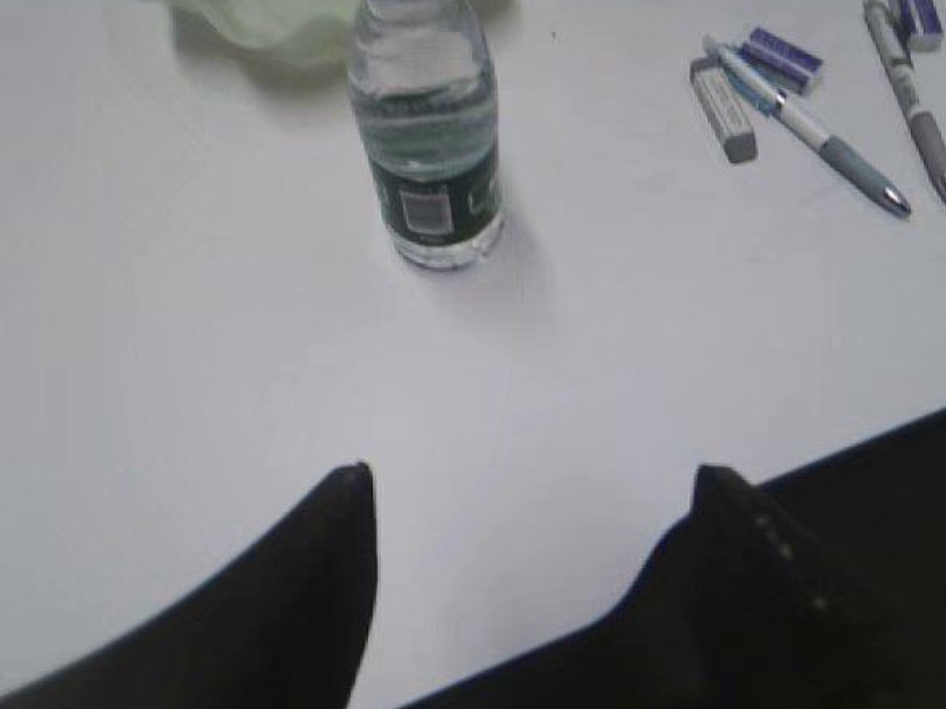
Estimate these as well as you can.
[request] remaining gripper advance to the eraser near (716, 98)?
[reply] 35.3 cm
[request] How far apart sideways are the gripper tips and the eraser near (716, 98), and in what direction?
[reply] right: 10.8 cm
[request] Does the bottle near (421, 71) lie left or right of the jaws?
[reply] left
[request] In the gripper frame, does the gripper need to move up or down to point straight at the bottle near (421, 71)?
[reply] up
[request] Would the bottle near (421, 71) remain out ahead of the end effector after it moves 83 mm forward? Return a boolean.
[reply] true
